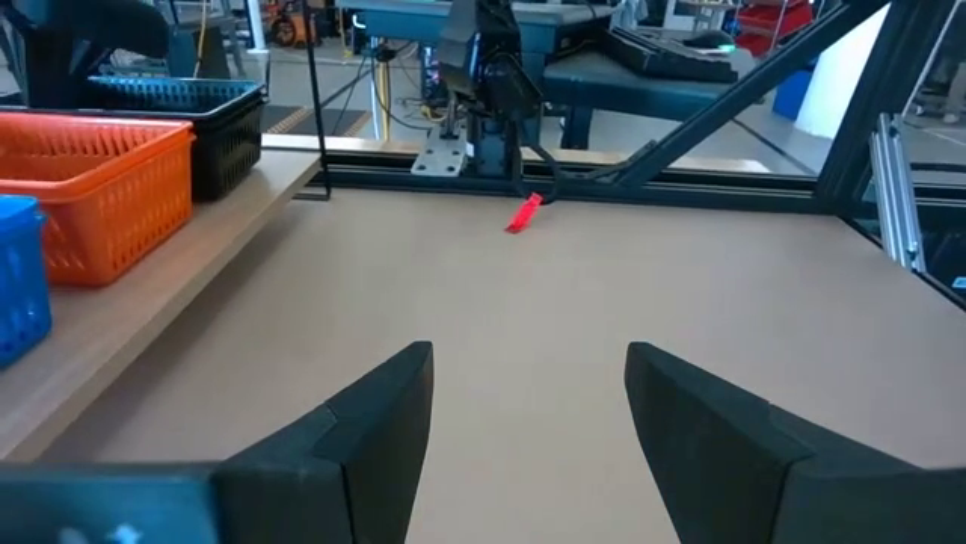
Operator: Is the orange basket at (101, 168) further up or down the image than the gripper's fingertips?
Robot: up
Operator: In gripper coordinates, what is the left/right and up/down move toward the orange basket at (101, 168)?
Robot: left 21.1 cm / up 2.3 cm
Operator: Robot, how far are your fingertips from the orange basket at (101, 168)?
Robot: 26.4 cm
